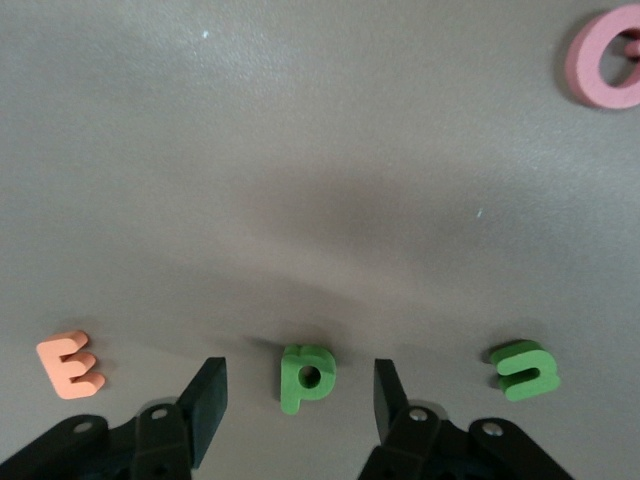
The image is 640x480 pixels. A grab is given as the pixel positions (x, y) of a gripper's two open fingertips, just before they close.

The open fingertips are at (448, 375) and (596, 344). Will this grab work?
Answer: Yes

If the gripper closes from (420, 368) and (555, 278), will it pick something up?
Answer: No

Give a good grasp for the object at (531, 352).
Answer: [[472, 382], [573, 350]]

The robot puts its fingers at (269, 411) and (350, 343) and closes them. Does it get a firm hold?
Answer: Yes

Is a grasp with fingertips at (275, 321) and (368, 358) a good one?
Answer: No

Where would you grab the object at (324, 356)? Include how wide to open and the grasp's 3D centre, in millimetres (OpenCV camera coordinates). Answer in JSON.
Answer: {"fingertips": [[259, 374], [358, 379]], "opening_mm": 46, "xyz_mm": [-7, 62, 181]}

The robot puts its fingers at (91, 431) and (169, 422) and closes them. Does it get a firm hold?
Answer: No

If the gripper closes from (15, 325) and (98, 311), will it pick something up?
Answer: No

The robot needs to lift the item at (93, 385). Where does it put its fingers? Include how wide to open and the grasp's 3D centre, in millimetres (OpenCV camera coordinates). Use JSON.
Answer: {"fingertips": [[33, 367], [115, 356]], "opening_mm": 43, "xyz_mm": [-120, 56, 185]}

